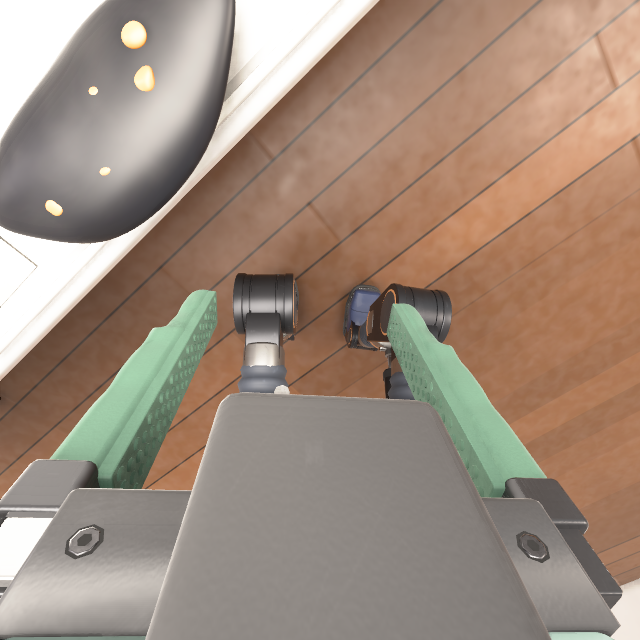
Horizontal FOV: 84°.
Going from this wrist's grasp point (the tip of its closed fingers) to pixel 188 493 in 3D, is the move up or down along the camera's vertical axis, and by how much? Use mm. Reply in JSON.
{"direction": "down", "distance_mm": 32}

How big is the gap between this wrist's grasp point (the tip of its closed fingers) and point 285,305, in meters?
0.439

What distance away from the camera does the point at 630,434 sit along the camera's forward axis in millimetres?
1426

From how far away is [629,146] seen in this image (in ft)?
3.079

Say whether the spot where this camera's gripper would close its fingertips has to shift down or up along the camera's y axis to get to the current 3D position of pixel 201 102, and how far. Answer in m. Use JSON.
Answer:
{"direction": "up", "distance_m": 0.110}

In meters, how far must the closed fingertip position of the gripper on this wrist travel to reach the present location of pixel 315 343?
1.003

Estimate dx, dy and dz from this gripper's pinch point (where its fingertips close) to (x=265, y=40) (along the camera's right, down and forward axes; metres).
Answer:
(-0.024, -0.156, 0.034)

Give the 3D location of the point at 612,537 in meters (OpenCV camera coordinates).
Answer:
(1.433, 1.065, 1.745)

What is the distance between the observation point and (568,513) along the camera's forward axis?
0.072m

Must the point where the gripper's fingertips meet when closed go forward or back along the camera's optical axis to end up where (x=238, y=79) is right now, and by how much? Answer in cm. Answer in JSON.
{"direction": "forward", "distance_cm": 4.1}

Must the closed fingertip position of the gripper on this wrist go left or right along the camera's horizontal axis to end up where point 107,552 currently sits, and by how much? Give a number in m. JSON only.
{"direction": "left", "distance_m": 0.022}

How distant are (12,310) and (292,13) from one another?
0.922 feet

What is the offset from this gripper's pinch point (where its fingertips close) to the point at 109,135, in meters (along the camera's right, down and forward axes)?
(-0.104, -0.095, 0.020)

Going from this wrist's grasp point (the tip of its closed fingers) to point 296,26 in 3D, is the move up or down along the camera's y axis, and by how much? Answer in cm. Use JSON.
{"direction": "up", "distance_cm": 16.2}

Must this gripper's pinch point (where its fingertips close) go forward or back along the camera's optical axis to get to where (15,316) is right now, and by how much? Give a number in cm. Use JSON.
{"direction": "forward", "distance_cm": 10.2}

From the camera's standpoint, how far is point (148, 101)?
0.601 ft

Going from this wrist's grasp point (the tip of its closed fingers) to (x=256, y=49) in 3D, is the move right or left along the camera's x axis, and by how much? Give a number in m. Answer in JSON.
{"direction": "left", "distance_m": 0.029}

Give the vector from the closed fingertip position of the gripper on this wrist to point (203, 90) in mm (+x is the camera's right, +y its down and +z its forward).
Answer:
(-53, -115, 15)

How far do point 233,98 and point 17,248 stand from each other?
183mm
